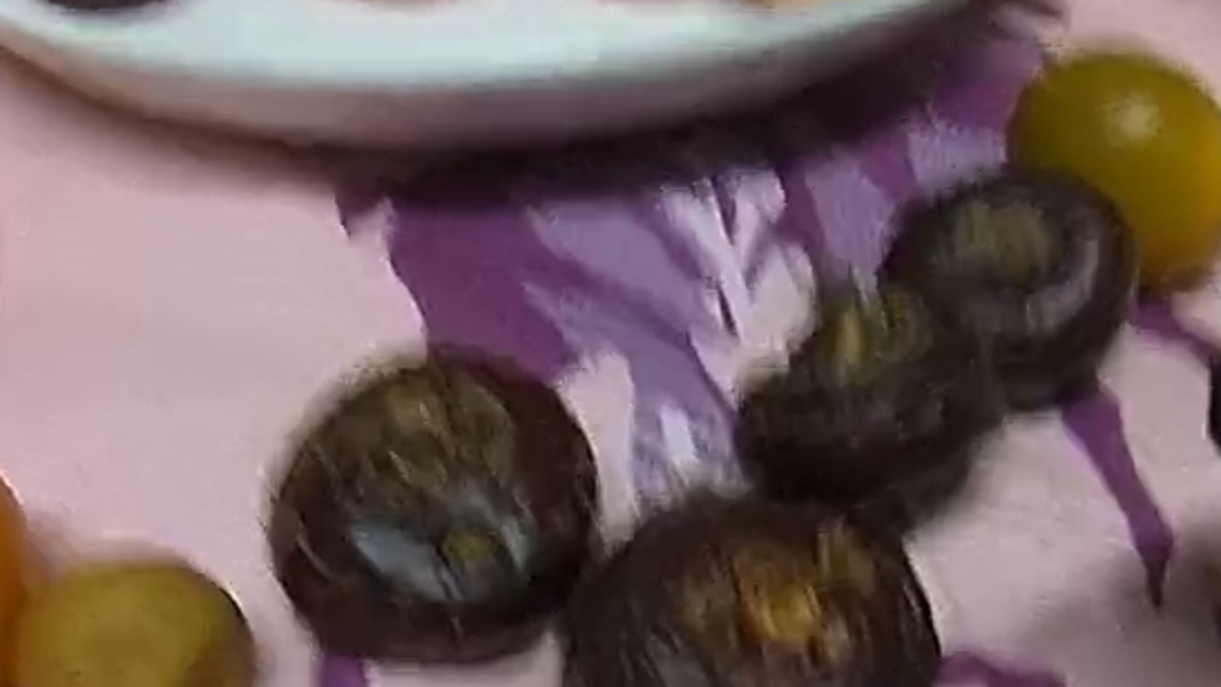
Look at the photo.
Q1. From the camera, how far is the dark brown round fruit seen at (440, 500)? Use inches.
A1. Somewhere near 6.5 inches.

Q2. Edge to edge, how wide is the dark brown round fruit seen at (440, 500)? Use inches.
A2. Around 1.6 inches, I'd say.

